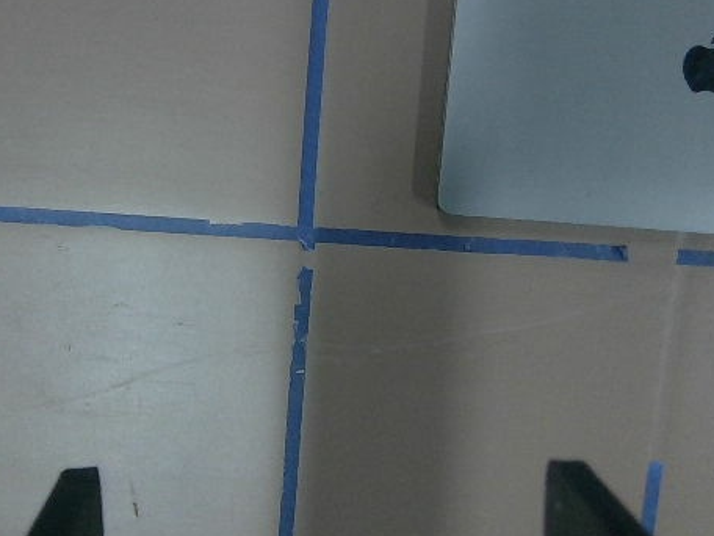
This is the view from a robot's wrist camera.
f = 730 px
| the notebook seen at <603, 46> forward separation from the gripper tips along the gripper's pointing direction (inches) | 11.8 |
| gripper-frame in-plane gripper move to the notebook seen at <603, 46> (inches; use signs: + is left and up) | [-7.6, 5.1] |
